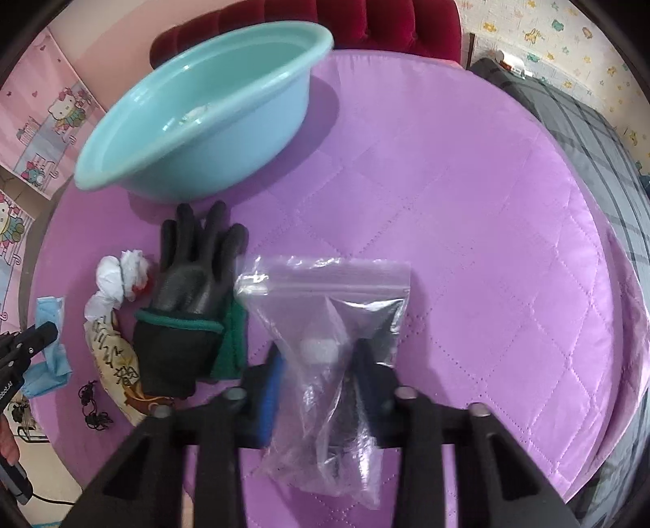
Find the depth of point <294, 321>. Use cm. Tell me briefly.
I'd estimate 13.5 cm.
i need the depth for point <247, 286>
Use cm. Tell me briefly.
Close to 14.0 cm.
Which is nearest the camera out of point <443, 89> and point <487, 373>? Tell me briefly.
Point <487, 373> is in front.
